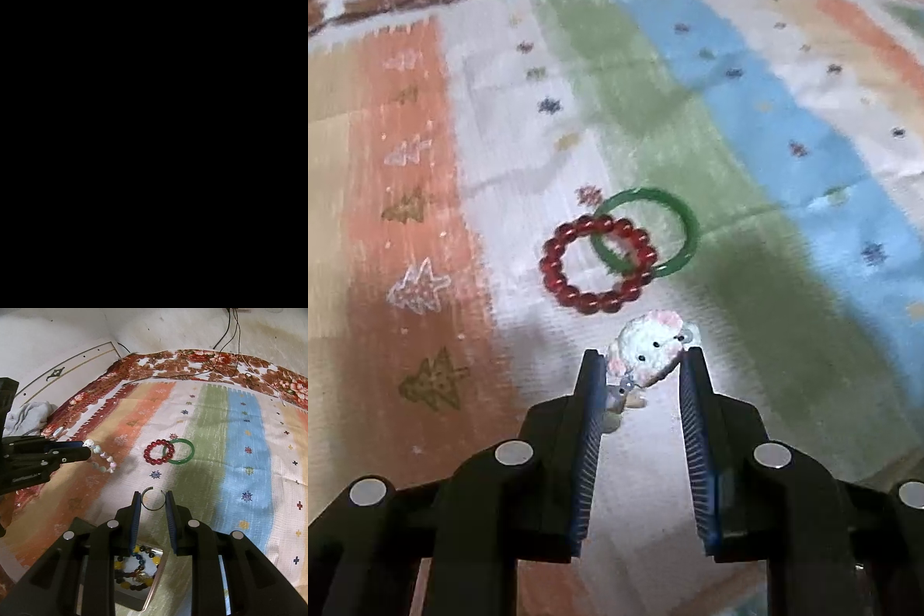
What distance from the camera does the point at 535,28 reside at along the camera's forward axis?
46.4 cm

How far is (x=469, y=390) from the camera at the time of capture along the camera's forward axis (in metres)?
0.256

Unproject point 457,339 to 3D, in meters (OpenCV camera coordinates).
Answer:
(-0.093, 0.020, 0.272)

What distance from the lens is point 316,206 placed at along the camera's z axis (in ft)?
1.042

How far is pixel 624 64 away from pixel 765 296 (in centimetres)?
28.7

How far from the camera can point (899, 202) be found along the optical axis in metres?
0.360

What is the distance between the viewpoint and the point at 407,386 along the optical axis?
25.4 centimetres

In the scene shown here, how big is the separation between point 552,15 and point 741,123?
0.889 ft

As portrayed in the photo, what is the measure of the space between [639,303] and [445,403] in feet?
0.430

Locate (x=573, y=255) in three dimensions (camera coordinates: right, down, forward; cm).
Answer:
(-2.8, -3.4, 31.1)

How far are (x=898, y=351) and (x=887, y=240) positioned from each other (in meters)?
0.103

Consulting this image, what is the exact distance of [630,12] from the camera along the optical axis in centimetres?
49.7

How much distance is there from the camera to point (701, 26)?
498mm

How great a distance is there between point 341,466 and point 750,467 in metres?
0.237

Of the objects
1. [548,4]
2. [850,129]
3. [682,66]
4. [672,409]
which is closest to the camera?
[672,409]

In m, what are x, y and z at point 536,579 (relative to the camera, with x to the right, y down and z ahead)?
(-0.039, 0.132, 0.203)

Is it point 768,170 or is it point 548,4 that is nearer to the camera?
point 768,170

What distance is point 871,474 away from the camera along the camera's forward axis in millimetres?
241

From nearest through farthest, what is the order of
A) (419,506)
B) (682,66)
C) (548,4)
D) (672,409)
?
(419,506), (672,409), (682,66), (548,4)

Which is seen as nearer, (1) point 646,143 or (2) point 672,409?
(2) point 672,409

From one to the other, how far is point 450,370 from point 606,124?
9.60 inches

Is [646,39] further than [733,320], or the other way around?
[646,39]

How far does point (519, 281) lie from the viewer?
0.974 feet
